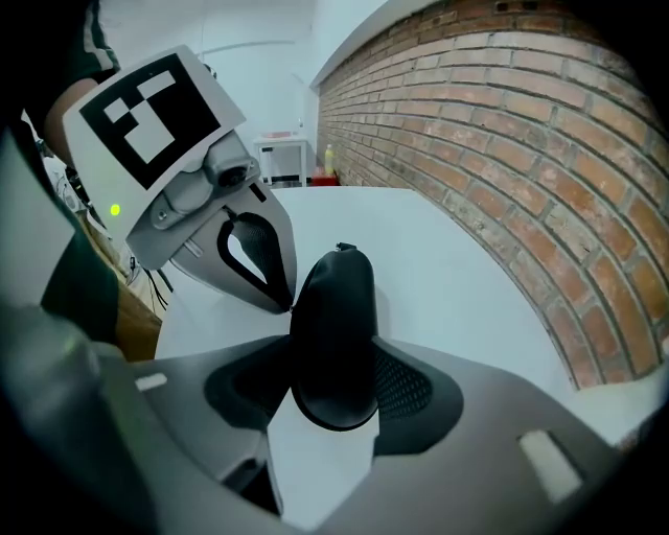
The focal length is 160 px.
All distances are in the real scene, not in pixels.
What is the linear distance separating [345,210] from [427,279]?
0.721ft

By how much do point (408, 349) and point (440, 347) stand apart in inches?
5.07

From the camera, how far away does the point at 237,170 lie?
78 mm

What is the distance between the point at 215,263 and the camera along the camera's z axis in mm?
94

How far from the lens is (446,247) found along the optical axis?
28.6cm

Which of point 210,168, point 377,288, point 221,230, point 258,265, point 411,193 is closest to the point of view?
point 210,168

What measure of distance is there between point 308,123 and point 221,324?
255.8cm

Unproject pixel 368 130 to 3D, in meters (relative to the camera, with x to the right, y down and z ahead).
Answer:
(0.186, -0.706, 0.696)

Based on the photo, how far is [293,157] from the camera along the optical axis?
6.728 feet

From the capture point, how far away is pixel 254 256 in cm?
15.4

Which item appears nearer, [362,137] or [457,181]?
[457,181]

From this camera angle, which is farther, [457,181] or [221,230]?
[457,181]

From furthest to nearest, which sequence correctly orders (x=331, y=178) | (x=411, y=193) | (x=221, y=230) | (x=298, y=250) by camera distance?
(x=331, y=178) → (x=411, y=193) → (x=298, y=250) → (x=221, y=230)

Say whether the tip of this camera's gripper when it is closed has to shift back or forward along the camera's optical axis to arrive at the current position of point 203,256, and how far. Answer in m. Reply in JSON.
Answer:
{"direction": "back", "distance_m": 0.019}

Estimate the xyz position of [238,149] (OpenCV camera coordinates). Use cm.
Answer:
(-5.5, -6.4, 7.2)

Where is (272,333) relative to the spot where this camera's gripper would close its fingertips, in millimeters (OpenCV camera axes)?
(-59, 24, 47)

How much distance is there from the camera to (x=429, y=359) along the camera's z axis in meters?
0.06

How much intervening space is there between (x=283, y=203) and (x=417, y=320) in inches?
13.74

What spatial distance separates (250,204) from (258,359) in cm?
10.6

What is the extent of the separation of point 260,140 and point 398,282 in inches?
78.70

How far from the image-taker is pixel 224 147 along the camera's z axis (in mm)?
66

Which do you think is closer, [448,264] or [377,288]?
[377,288]

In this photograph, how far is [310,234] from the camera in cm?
27.6

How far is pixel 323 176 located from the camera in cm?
117.7

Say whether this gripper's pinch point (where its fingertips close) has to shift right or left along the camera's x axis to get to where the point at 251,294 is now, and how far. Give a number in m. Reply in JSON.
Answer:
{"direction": "left", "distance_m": 0.058}

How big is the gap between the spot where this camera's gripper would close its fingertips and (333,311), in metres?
0.02

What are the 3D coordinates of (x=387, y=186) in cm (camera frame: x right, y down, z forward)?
(23.9, -33.5, 64.8)
